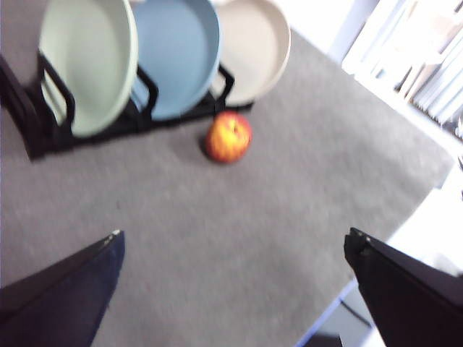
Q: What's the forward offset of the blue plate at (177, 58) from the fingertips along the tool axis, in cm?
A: 43.1 cm
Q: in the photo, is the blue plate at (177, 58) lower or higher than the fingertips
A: Higher
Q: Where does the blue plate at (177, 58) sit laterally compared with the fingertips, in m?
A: Left 0.093 m
